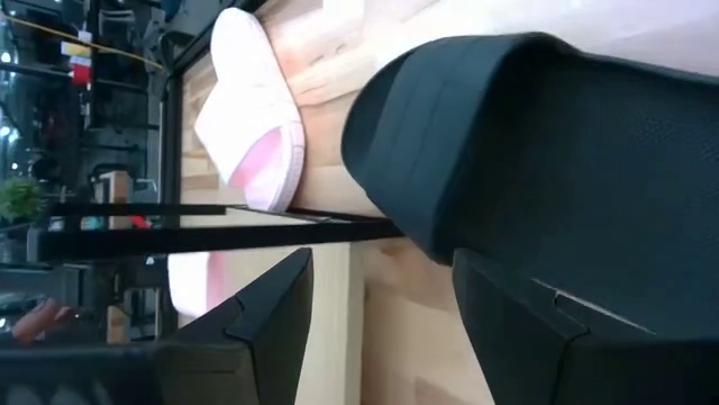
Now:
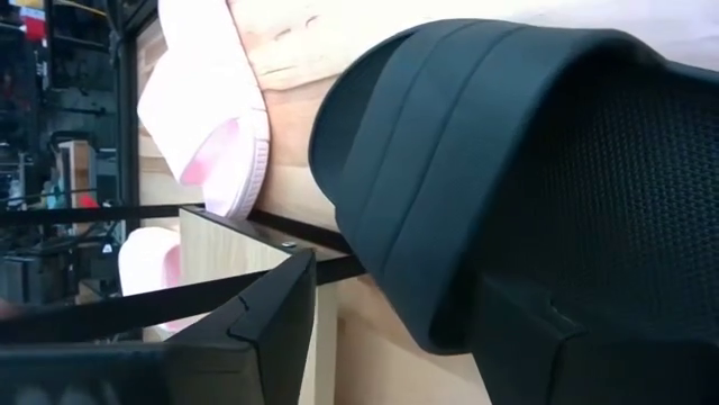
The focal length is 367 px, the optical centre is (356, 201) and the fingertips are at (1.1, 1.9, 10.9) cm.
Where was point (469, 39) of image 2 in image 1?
[450, 50]
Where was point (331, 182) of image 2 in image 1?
[359, 168]
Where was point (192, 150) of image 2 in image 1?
[239, 159]
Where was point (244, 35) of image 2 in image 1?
[283, 64]
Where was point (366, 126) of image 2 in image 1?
[383, 121]
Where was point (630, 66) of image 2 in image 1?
[561, 58]
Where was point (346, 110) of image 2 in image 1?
[368, 113]
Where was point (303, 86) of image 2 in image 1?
[334, 100]
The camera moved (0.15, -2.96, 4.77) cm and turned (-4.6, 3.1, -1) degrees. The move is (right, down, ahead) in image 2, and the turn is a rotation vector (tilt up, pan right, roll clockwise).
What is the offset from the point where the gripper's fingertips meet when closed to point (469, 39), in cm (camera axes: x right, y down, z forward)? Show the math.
Same point in image 1: (450, 50)
Lens distortion: small
With the camera's turn undone = (450, 50) rotated by (4.6, -3.1, 1) degrees = (435, 18)
Disparity in x = 435 - 469 = -34 px
Pixels from centre = 435 - 356 = 79 px
Depth = (focal length * move right - pixels from centre * move ahead) / disparity = (367 * 0.15 - 79 * 4.77) / (-34) = (55.05 - 376.83) / (-34) = -321.78 / (-34) = 9.5 cm
Right of the camera = (x - centre x) * depth / focal length = (469 - 356) * 9.5 / 367 = 2.9 cm
Down from the camera = (y - centre y) * depth / focal length = (39 - 201) * 9.5 / 367 = -4.2 cm
Offset = (right, down, depth) - fingertips = (2.9, -4.2, 9.5) - (1.1, 1.9, 10.9) = (1.8, -6.1, -1.4) cm
Would the fingertips close on that exact spot? no
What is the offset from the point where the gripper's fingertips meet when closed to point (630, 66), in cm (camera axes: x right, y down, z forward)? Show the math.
Same point in image 1: (561, 58)
Lens distortion: small
With the camera's turn undone = (561, 58) rotated by (4.6, -3.1, 1) degrees = (545, 31)
Disparity in x = 545 - 630 = -85 px
Pixels from centre = 545 - 356 = 189 px
Depth = (focal length * move right - pixels from centre * move ahead) / disparity = (367 * 0.15 - 189 * 4.77) / (-85) = (55.05 - 901.53) / (-85) = -846.48 / (-85) = 10.0 cm
Right of the camera ~ 7.6 cm
Down from the camera ~ -3.7 cm
Offset = (right, down, depth) - fingertips = (7.6, -3.7, 10.0) - (1.1, 1.9, 10.9) = (6.5, -5.6, -0.9) cm
Would the fingertips close on that exact spot? no
